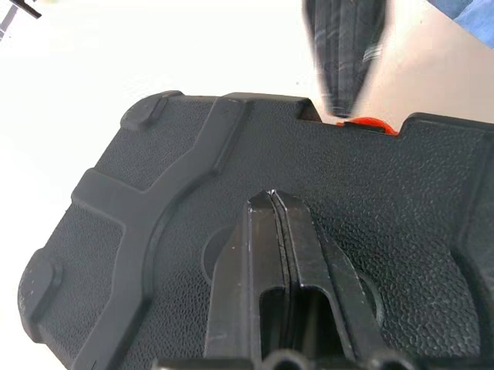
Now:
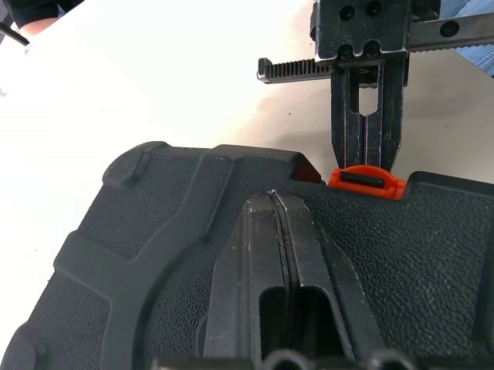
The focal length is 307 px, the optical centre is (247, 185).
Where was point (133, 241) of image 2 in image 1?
[147, 175]
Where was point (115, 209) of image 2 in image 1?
[131, 148]
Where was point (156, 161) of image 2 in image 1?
[172, 106]
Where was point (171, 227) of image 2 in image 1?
[184, 161]
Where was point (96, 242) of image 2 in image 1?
[112, 176]
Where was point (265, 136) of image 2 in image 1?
hidden
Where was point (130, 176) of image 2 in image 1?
[146, 118]
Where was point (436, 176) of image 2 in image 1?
[434, 117]
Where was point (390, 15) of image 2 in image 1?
out of view
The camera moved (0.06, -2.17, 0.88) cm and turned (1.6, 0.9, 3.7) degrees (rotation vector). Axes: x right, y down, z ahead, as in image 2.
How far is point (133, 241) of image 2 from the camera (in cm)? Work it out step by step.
Match in image 1: (147, 175)
Lens distortion: small
With the camera's turn undone = (147, 175) rotated by (-1.6, -0.9, -3.7) degrees = (142, 190)
Disparity in y = 190 - 241 = -51 px
Pixels from centre = 190 - 185 = 5 px
Depth = (focal length * move down - pixels from centre * move ahead) / disparity = (307 * (-2.17) - 5 * 0.88) / (-51) = (-666.19 - 4.4) / (-51) = -670.59 / (-51) = 13.1 cm
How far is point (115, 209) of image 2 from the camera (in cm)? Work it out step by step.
Match in image 1: (131, 148)
Lens distortion: small
With the camera's turn undone = (131, 148) rotated by (-1.6, -0.9, -3.7) degrees = (124, 164)
Disparity in y = 164 - 209 = -45 px
Pixels from centre = 164 - 185 = -21 px
Depth = (focal length * move down - pixels from centre * move ahead) / disparity = (307 * (-2.17) - (-21) * 0.88) / (-45) = (-666.19 - (-18.48)) / (-45) = -647.71 / (-45) = 14.4 cm
